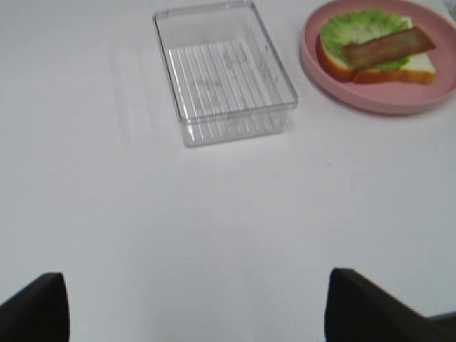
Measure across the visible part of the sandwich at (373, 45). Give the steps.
Actual span ≈ 14.6 cm
Endpoints: (316, 45), (434, 47)
Span in the image = √((434 - 316)² + (47 - 45)²) = 118 px
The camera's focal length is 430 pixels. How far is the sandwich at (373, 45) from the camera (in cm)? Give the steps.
Depth = focal length · actual span / span in the image = 430 · 14.6 / 118 = 53.2 cm
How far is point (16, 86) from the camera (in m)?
0.535
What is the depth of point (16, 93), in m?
0.528
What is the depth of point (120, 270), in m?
0.400
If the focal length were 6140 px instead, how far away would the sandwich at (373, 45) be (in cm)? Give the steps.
Depth = focal length · actual span / span in the image = 6140 · 14.6 / 118 = 759.7 cm
